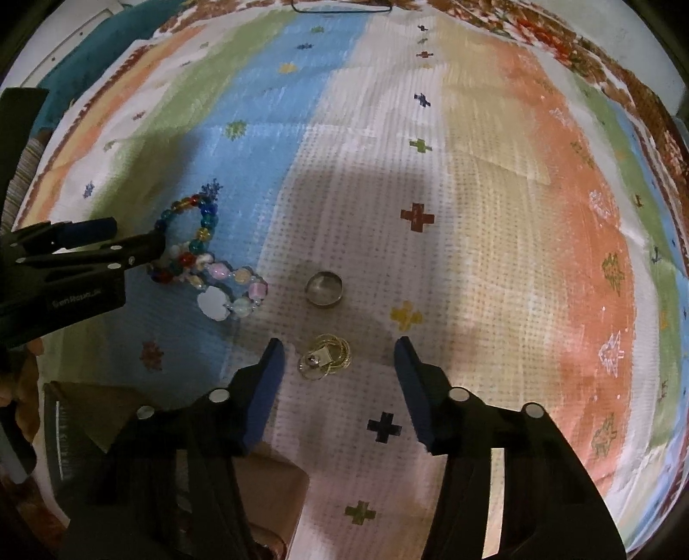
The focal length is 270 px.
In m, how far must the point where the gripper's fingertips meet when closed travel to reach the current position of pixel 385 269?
0.048

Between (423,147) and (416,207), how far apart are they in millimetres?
51

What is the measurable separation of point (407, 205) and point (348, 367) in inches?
3.78

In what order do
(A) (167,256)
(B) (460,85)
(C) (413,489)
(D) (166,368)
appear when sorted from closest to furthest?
(C) (413,489) < (D) (166,368) < (A) (167,256) < (B) (460,85)

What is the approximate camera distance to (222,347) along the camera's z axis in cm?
12.9

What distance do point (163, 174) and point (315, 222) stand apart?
0.476 ft

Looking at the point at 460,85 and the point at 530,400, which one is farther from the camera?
the point at 460,85

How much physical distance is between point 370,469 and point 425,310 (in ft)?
0.285

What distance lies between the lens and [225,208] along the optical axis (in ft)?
0.504

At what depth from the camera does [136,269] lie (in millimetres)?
144

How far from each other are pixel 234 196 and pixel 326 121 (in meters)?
0.087

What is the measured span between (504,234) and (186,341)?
201 mm

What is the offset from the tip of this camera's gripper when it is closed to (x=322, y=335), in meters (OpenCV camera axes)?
(-0.012, -0.010, 0.000)

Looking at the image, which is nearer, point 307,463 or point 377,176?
point 307,463

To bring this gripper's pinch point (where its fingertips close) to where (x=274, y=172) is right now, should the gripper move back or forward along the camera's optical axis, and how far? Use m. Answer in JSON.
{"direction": "forward", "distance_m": 0.029}

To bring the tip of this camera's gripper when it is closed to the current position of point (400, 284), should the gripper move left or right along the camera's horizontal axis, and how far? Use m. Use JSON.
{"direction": "right", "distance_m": 0.028}

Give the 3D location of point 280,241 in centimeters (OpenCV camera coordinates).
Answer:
(-3.5, -2.2, 14.5)

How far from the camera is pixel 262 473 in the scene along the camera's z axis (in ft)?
0.328

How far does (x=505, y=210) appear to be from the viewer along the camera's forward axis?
0.478 feet

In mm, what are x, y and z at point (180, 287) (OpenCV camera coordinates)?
(-100, 4, 140)

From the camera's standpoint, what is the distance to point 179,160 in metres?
0.171

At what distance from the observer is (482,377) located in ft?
0.391

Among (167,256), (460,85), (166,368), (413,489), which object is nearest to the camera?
(413,489)

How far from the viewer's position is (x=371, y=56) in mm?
204

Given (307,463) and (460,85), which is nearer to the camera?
(307,463)

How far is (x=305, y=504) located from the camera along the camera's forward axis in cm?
10.3

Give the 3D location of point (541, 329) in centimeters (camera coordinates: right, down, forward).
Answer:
(11.9, 2.9, 12.6)
